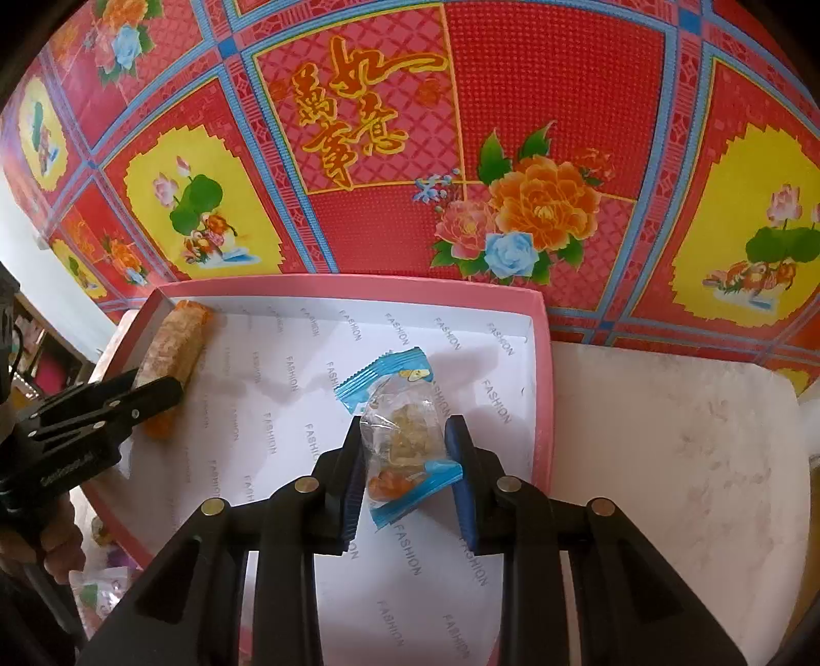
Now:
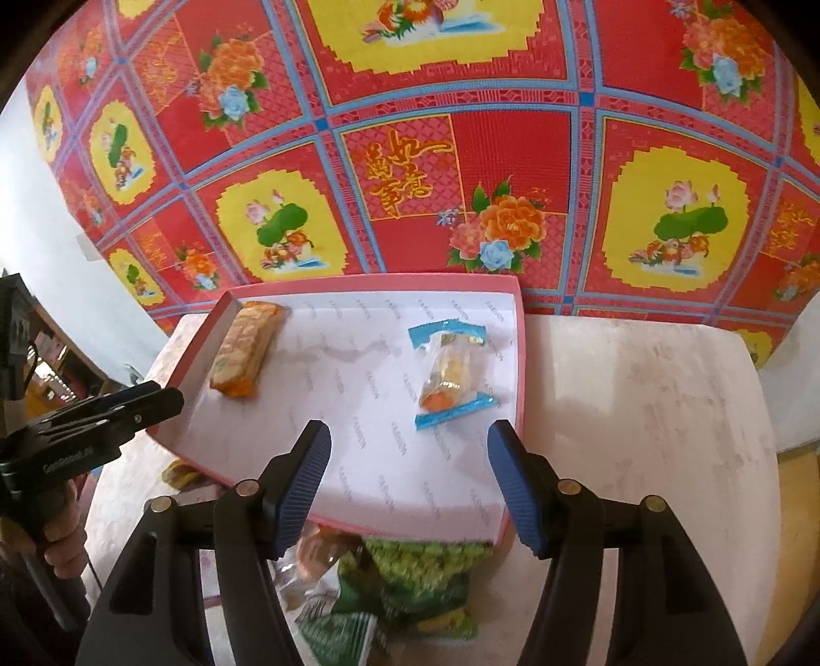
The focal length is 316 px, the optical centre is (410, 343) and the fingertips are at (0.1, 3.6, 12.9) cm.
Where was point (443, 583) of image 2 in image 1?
out of view
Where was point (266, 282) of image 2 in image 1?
[194, 279]
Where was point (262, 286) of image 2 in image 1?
[191, 284]
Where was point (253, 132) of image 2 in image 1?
[147, 80]
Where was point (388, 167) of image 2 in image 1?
[331, 103]
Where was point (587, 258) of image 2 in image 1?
[649, 272]
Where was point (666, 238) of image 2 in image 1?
[755, 260]
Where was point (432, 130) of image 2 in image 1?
[410, 33]
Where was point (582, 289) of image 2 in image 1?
[629, 313]
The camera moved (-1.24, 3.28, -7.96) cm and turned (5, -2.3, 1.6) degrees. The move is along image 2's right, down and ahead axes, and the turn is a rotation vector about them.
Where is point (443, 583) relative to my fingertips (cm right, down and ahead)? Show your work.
Same point in image 1: out of view, so can't triangulate
Depth: about 10.0 cm
Right of the camera: about 1.3 cm
Down from the camera: about 9.7 cm
Offset = (right, down, depth) - fingertips = (1.3, 9.7, 10.0) - (0.1, 3.6, 12.9) = (1.2, 6.1, -2.9) cm
Between the fingers? no
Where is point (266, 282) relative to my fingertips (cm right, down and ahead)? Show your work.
Same point in image 1: (194, 279)
Lens distortion: too large to triangulate
Depth: about 27.4 cm
Right of the camera: about -13.7 cm
Down from the camera: about -5.8 cm
Offset = (right, down, depth) - fingertips = (-13.7, -5.8, 27.4) - (0.1, 3.6, 12.9) = (-13.8, -9.4, 14.5) cm
Between the fingers? no
